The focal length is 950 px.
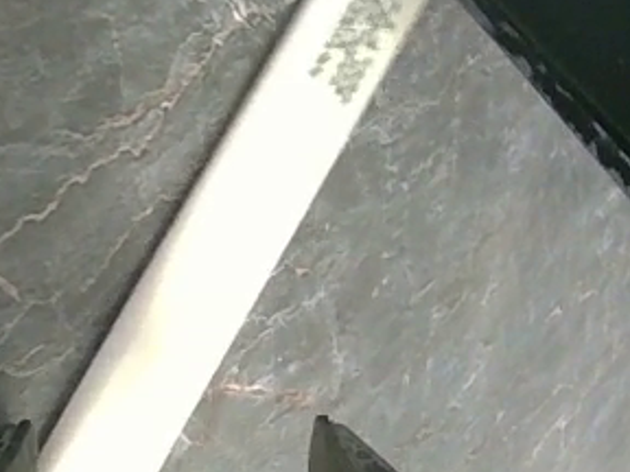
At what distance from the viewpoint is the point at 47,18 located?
0.428ft

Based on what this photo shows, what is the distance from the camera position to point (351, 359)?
0.752ft

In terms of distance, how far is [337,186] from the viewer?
20.4 centimetres

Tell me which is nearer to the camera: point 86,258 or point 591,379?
point 86,258

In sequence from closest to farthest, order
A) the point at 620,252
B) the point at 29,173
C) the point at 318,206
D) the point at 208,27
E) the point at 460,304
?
the point at 29,173 < the point at 208,27 < the point at 318,206 < the point at 460,304 < the point at 620,252

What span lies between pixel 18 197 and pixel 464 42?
0.133m

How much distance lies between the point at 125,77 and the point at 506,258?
0.566 ft

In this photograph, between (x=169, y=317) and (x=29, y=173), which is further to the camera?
(x=169, y=317)

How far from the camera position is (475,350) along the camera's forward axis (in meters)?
0.293

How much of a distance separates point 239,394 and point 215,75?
67 millimetres

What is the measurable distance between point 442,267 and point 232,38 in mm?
113

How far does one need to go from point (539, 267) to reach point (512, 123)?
67 millimetres

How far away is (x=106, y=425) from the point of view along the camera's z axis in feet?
0.525

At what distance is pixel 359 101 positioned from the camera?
198 millimetres

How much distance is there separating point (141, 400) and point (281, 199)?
48 millimetres

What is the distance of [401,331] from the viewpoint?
24.7 centimetres

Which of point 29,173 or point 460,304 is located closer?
point 29,173

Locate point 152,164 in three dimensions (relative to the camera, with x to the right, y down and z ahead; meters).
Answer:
(-0.027, -0.012, 0.155)

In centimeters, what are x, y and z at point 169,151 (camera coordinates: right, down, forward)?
(-2.5, -1.4, 15.8)

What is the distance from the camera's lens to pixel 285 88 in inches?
6.98

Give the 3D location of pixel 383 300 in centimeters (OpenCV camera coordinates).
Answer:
(1.6, 1.6, 23.5)

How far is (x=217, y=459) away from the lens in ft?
0.633

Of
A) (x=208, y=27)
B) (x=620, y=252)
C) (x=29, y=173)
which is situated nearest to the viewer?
(x=29, y=173)
